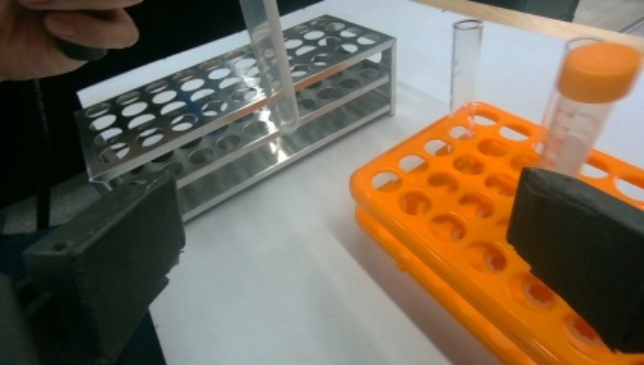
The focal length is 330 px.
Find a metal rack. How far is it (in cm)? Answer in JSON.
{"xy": [189, 125], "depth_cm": 22.2}
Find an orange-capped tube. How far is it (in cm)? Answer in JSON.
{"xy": [600, 66], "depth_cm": 10.5}
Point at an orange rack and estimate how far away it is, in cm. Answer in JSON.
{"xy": [432, 192], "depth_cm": 18.3}
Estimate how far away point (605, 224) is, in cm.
6.0
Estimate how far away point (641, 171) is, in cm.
17.4
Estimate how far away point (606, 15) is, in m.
1.874
